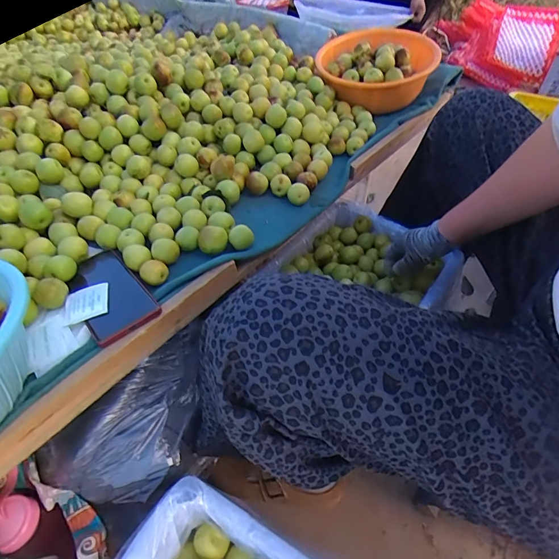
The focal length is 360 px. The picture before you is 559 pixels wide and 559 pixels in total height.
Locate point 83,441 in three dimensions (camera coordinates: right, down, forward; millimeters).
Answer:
(-238, 196, 438)

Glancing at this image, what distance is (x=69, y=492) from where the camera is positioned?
1.516 ft

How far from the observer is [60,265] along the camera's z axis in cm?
45.3

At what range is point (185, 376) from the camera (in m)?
0.516

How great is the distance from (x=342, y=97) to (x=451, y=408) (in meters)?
0.705

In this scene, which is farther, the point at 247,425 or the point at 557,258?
the point at 557,258

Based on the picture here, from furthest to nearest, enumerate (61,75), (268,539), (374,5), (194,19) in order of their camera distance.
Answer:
(374,5) → (194,19) → (61,75) → (268,539)

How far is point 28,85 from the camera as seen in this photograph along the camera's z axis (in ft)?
2.021

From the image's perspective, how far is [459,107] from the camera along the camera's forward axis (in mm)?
566

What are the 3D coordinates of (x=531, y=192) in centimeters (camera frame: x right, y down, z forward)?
(30.2, -10.4, 43.2)

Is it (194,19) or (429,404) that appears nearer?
(429,404)

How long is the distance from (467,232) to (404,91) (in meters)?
0.442

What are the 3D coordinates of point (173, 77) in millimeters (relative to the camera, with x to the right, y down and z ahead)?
(-203, -387, 690)

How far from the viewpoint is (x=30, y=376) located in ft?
1.261

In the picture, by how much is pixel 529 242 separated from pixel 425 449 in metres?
0.363

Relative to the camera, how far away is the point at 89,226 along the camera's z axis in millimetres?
522

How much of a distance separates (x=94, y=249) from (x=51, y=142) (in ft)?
0.743

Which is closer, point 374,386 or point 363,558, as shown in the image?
point 374,386

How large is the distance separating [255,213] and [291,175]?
0.340 feet

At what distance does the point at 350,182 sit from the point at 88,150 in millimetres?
455

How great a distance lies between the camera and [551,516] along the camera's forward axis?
27.8 cm

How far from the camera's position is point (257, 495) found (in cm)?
60.8

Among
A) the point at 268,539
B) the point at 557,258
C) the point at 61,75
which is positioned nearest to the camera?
the point at 268,539
